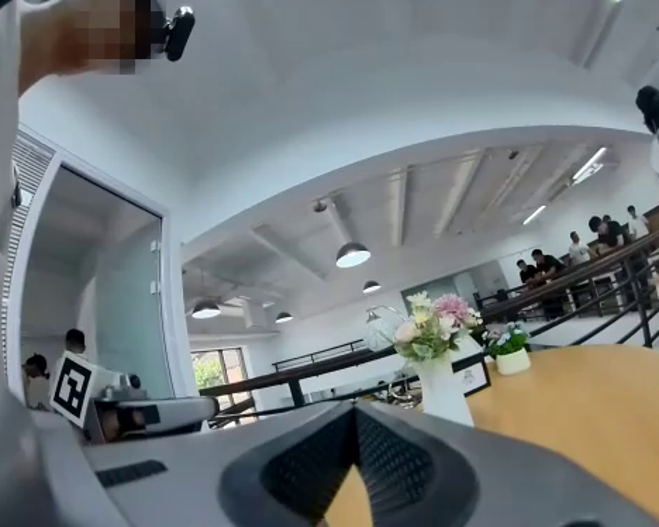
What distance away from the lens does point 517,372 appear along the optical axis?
49.6cm

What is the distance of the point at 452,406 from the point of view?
0.913ft

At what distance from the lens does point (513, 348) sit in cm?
53.2

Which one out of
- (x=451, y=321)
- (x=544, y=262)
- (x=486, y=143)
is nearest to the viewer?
(x=451, y=321)

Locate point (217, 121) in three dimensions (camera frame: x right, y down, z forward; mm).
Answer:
(-1008, -1284, 1688)

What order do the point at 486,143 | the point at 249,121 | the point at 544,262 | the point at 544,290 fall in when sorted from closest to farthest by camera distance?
the point at 544,290 → the point at 486,143 → the point at 249,121 → the point at 544,262

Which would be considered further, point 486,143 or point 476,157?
point 476,157

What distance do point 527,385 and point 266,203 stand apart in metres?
1.66

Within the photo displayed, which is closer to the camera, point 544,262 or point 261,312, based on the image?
point 544,262

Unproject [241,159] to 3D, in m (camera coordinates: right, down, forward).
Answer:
(-0.713, -0.846, 1.638)

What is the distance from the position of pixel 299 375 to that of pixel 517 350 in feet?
3.44

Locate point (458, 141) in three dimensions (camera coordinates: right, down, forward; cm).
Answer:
(86.0, -88.5, 125.3)

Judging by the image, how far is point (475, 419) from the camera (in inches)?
14.63

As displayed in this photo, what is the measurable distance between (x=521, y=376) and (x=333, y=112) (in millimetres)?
1986

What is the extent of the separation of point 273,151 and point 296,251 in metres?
3.42

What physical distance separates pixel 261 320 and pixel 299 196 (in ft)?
12.02

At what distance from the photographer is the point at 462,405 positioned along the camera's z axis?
0.28 metres

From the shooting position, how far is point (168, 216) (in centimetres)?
150.0

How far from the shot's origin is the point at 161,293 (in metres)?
1.24

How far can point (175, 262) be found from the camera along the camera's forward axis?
1.41 m

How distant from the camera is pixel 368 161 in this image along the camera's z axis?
1.34m

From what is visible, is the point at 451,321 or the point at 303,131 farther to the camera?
the point at 303,131

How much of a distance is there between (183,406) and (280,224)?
3970 mm
